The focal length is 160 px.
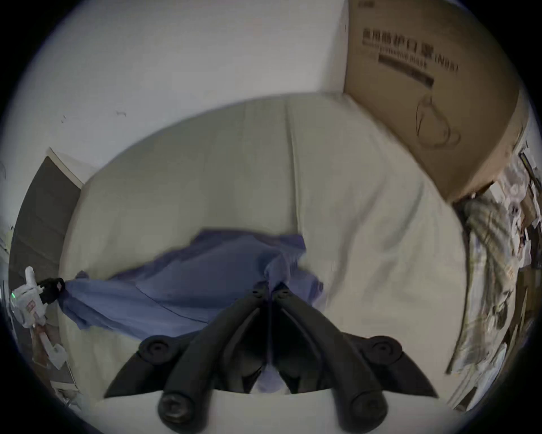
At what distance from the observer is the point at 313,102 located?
42.2 cm

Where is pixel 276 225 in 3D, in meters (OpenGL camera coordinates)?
(0.008, -0.011, -0.229)

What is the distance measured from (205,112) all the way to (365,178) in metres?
0.553

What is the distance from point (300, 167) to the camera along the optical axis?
0.280 m

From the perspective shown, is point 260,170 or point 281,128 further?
point 281,128

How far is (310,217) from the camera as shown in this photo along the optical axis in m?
0.229

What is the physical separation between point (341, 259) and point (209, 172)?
0.926 feet

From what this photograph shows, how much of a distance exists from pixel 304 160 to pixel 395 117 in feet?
1.123

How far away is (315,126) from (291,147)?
0.111 meters

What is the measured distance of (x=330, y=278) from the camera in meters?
0.186

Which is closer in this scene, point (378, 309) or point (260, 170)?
point (378, 309)

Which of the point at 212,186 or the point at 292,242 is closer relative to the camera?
the point at 292,242

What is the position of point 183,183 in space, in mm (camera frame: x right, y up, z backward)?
(-180, 70, -296)

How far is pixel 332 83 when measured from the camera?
46.9 cm

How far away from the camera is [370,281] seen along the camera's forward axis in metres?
0.176

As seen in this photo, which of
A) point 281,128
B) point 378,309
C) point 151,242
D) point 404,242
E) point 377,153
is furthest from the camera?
point 281,128

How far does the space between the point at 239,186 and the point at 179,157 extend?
0.712ft

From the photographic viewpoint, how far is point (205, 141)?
36.0 cm

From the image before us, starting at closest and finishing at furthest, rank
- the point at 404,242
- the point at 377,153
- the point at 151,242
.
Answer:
the point at 404,242 < the point at 151,242 < the point at 377,153

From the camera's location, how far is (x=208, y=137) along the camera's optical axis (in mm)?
371

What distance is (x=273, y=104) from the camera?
432 millimetres

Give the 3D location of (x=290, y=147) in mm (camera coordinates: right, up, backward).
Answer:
(40, 143, -310)

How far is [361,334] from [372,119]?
53.1 centimetres
